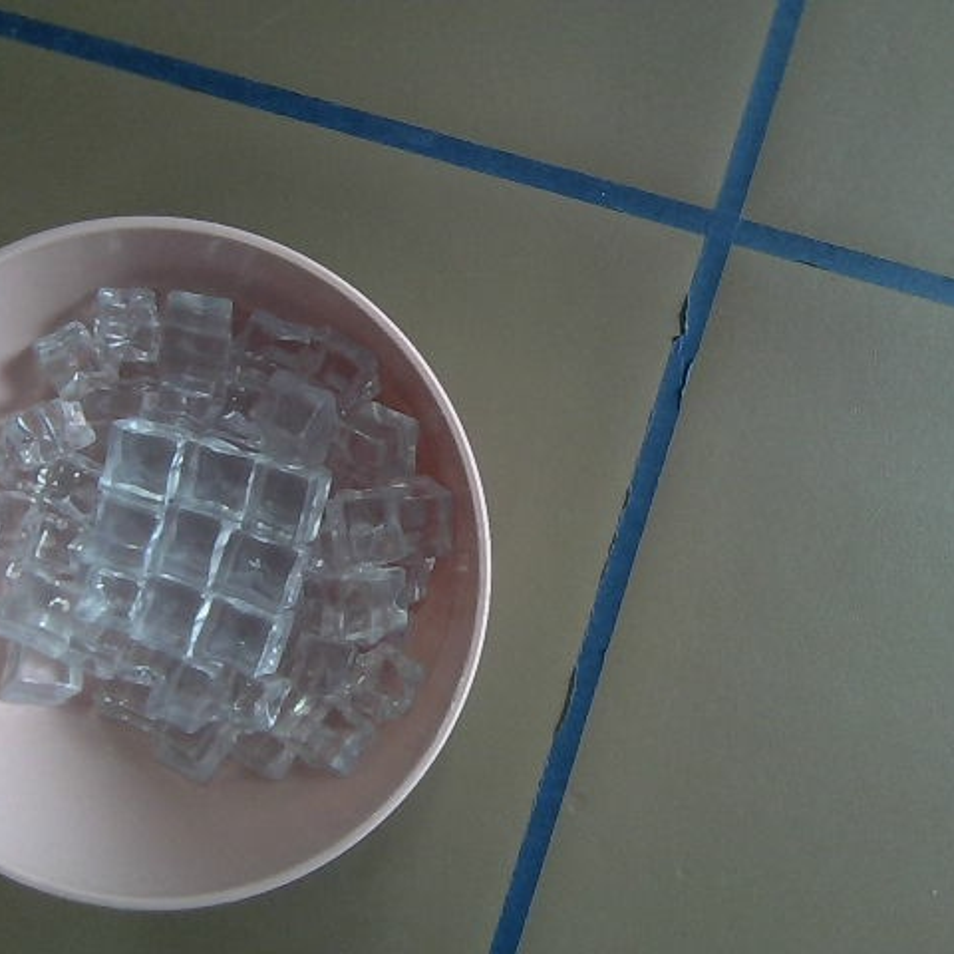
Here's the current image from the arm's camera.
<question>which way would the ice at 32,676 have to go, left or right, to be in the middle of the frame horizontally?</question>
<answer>right</answer>
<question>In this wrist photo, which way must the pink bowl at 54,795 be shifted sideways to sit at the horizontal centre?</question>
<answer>right</answer>
